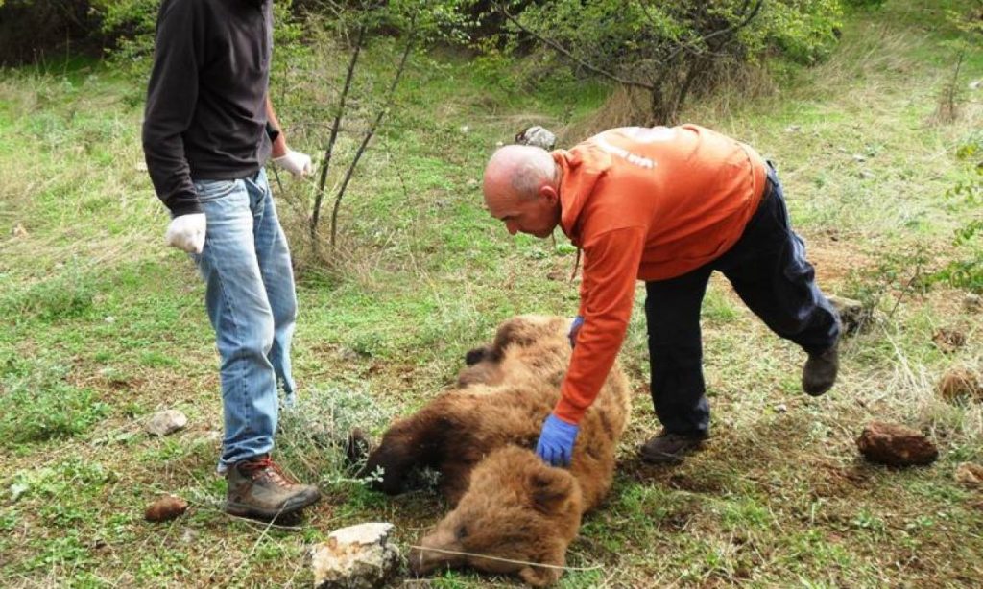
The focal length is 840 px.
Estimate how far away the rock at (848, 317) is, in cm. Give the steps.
Opposite edges: (831, 295), (850, 334)
Actual span ≈ 27.6 cm
Span in the image = √((850 - 831)² + (334 - 295)²) = 43 px
Depth = focal length × actual span / span in the image = 840 × 27.6 / 43 = 539.2 cm
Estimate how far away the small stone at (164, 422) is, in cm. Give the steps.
Opposite edges: (145, 427), (187, 417)
Actual span ≈ 22.7 cm
Span in the image = √((187 - 145)² + (427 - 417)²) = 43 px
Depth = focal length × actual span / span in the image = 840 × 22.7 / 43 = 443.4 cm
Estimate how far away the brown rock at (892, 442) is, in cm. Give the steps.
Opposite edges: (857, 438), (937, 458)
Actual span ≈ 40.2 cm
Span in the image = √((937 - 857)² + (458 - 438)²) = 82 px
Depth = focal length × actual span / span in the image = 840 × 40.2 / 82 = 411.8 cm
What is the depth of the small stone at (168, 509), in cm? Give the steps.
Opposite edges: (143, 513), (187, 503)
Actual span ≈ 19.6 cm
Span in the image = √((187 - 143)² + (513 - 503)²) = 45 px
Depth = focal length × actual span / span in the image = 840 × 19.6 / 45 = 365.9 cm
